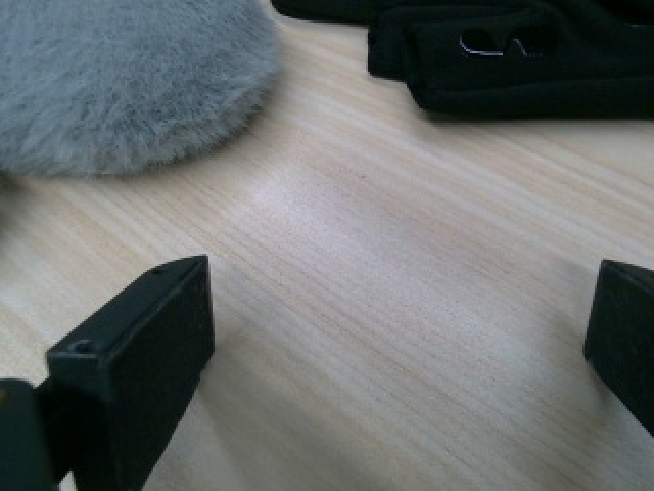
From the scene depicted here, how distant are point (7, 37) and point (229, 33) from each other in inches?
2.15

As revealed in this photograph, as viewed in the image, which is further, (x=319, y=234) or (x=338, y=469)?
(x=319, y=234)

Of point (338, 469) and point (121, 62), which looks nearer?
point (338, 469)

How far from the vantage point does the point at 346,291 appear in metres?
0.108

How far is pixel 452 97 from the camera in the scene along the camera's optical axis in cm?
12.2

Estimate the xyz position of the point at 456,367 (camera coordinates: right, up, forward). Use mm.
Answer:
(29, -27, 98)

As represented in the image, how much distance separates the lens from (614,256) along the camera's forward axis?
10.7 centimetres

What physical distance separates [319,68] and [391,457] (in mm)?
116

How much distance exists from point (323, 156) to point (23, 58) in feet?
0.260

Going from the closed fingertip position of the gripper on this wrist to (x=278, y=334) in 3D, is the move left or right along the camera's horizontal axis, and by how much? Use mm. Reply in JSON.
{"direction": "left", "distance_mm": 27}

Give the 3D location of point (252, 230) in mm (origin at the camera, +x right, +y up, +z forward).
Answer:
(-19, 4, 118)

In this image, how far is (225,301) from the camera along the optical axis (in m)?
0.109

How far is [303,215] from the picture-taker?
11.9cm

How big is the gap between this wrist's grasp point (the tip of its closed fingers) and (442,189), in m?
0.028

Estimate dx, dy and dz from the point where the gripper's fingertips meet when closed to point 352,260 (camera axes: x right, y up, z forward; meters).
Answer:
(-0.009, 0.003, 0.000)

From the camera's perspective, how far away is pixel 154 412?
0.220ft

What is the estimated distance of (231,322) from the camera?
10.6 cm

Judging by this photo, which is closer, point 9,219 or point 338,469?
point 338,469

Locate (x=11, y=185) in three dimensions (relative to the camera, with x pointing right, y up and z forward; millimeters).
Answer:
(-89, 17, 130)

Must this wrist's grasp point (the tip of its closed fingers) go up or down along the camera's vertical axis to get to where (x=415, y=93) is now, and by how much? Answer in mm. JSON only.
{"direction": "up", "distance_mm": 50}

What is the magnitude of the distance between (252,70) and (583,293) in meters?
0.107

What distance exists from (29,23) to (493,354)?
14.0 cm

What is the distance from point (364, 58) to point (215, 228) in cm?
7.6

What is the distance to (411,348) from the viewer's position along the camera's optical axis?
10.0cm

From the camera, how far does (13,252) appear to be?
4.70 inches
